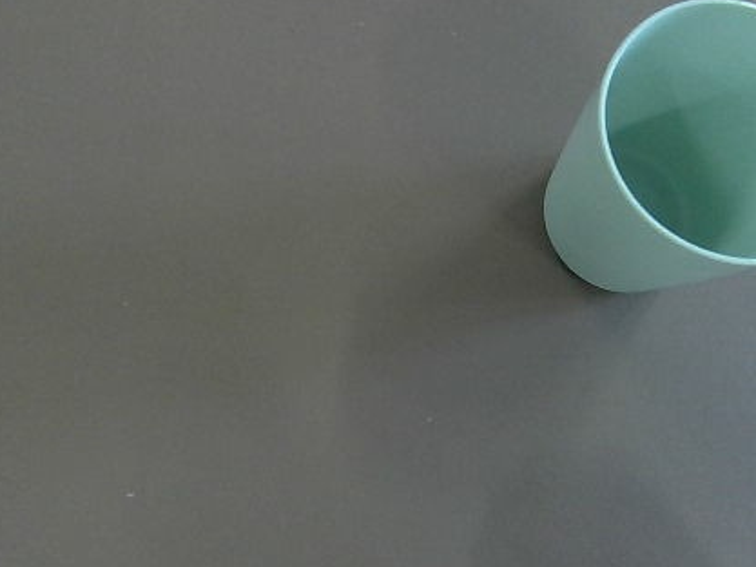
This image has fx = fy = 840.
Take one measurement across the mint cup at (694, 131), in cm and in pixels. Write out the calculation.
True size ≈ 7.5 cm
Edge pixels: (667, 7), (726, 274)
Size in the image = sqrt((726 - 667)^2 + (274 - 7)^2) = 273 px
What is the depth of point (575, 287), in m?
0.297
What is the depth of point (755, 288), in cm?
30.8
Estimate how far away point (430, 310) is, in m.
0.286
